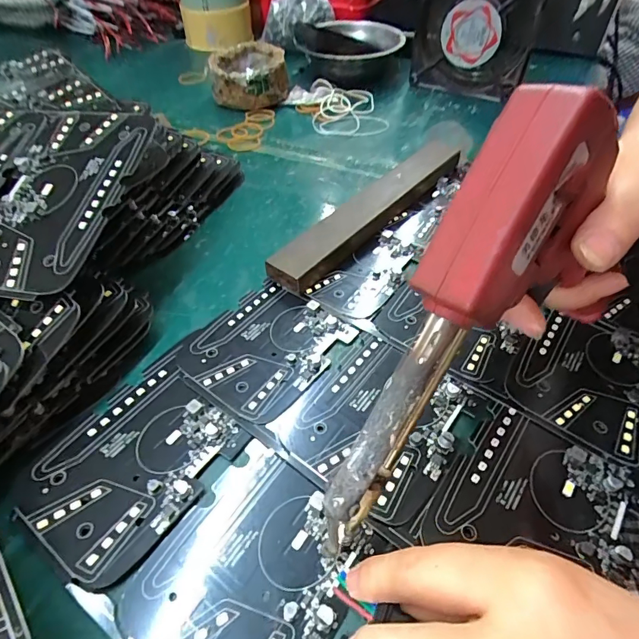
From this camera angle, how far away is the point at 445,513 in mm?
190

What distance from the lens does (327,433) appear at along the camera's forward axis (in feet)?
0.708

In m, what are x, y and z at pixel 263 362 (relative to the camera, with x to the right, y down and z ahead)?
(-0.032, 0.025, 0.247)

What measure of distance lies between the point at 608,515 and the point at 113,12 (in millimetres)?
718

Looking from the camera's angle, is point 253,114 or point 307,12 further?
point 307,12

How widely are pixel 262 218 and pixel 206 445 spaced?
0.196 metres

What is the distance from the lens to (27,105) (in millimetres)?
319

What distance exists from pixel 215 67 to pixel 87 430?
0.394 metres

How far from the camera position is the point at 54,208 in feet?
0.774

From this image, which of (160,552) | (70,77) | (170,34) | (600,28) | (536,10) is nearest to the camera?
(160,552)

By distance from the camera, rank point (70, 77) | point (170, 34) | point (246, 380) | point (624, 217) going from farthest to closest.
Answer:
point (170, 34)
point (70, 77)
point (246, 380)
point (624, 217)

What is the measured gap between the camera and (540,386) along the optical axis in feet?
0.763

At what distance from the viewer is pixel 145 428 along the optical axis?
0.724ft

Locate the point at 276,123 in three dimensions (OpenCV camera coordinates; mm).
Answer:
(-44, -201, 445)

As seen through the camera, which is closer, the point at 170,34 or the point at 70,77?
the point at 70,77

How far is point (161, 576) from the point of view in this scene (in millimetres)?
177

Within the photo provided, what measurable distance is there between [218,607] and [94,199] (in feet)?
0.676

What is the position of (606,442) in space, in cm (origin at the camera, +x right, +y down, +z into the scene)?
(14.0, 6.0, 21.2)

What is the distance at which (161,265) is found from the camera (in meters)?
0.304

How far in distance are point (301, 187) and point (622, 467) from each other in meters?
0.292

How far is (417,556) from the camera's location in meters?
0.143

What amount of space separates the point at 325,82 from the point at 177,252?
0.945 ft

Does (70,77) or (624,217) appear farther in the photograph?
(70,77)
